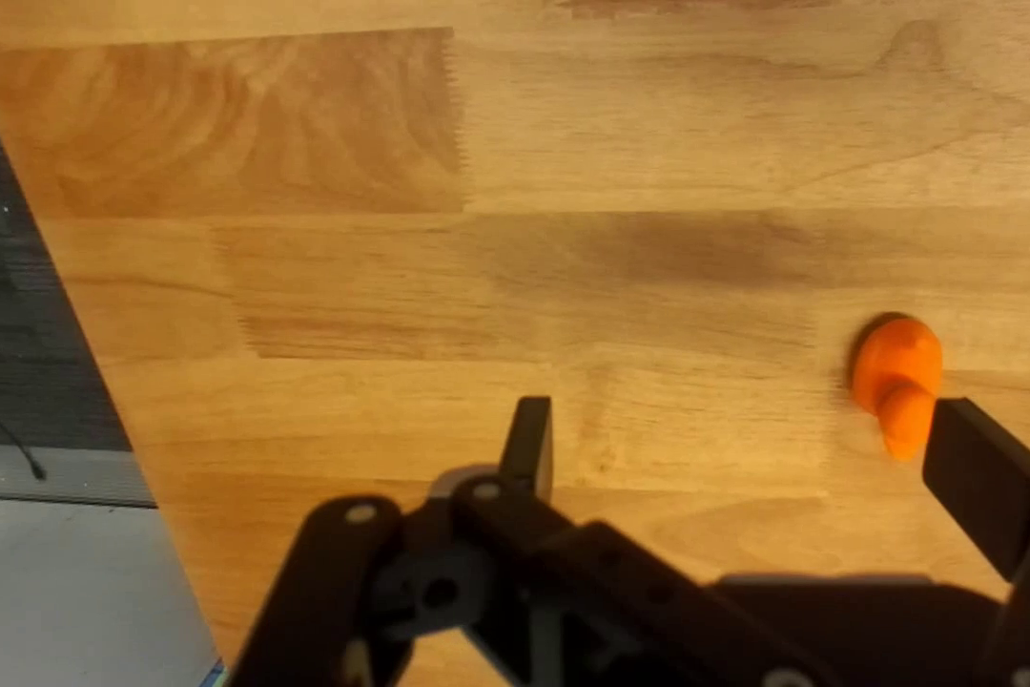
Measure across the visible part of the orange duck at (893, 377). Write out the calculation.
Real size ≈ 5.2 cm
Edge pixels: (880, 432), (909, 317)
Size in the image = √((909 − 880)² + (432 − 317)²) = 119 px
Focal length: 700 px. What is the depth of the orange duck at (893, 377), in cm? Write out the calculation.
Distance = focal length × real size / size in the image = 700 × 5.2 / 119 = 30.6 cm
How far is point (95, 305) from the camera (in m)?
0.370
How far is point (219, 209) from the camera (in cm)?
33.4
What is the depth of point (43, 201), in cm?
34.6
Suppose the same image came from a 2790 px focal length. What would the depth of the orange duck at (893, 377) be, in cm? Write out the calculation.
Distance = focal length × real size / size in the image = 2790 × 5.2 / 119 = 121.9 cm
